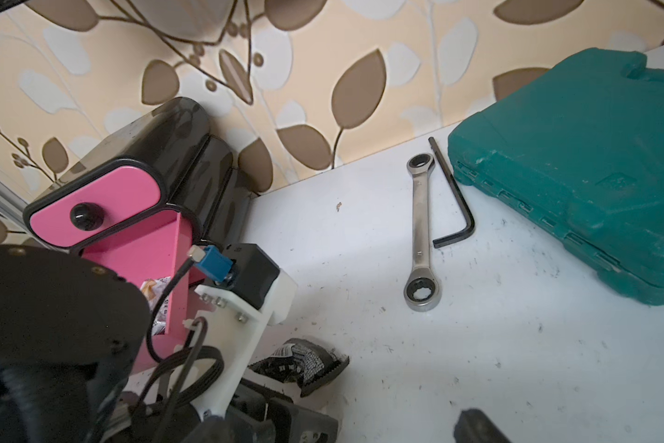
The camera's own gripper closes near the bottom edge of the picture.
What is the depth value of the wrench? No need to be exact.

around 30cm

How much do the fingers need to go left or right to get in line with the wrench? No need to be exact.

8cm to the right

Give me the depth of the drawer at column 125, row 191. No need to be exact.

around 38cm

Is the drawer at column 125, row 191 right of the gripper or left of it?

left

